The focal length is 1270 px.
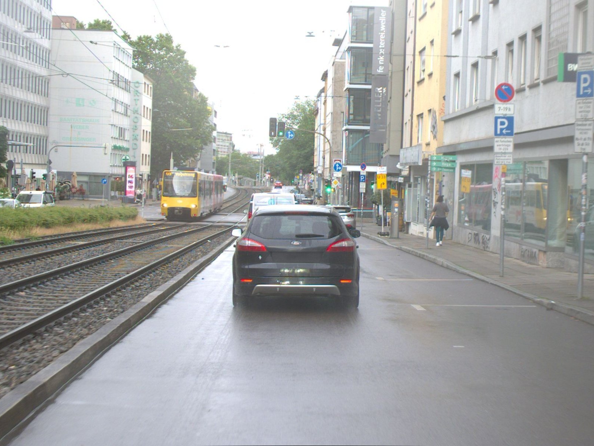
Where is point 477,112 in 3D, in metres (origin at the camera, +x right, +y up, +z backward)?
(6.05, 3.68, -42.47)

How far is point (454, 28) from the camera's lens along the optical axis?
5103 cm

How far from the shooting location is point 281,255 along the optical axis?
16.9 m

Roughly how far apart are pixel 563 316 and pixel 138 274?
11.0 meters

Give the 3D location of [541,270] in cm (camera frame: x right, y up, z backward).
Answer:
(538, -104, -2800)

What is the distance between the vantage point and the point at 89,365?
11.1 m

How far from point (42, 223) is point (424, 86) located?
23059 millimetres

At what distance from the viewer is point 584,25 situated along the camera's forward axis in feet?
86.8

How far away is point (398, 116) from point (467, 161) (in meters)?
28.3

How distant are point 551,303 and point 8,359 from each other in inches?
393

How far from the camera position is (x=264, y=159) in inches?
663

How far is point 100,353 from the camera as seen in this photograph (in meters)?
11.9

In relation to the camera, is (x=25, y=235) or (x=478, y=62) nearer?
(x=25, y=235)

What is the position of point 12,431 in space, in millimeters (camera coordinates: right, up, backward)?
(-1818, -1322, -8139)

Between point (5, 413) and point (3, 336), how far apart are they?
657 cm

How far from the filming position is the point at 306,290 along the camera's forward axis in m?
16.9

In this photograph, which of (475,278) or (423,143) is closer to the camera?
(475,278)

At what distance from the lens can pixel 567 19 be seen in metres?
28.5

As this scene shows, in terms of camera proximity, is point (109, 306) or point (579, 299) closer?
point (109, 306)

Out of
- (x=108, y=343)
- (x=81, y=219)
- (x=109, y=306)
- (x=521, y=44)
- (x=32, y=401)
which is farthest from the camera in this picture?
(x=81, y=219)

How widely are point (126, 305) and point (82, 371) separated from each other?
6.95 metres

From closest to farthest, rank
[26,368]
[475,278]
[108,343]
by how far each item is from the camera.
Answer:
[26,368] < [108,343] < [475,278]

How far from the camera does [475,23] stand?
45.0 metres
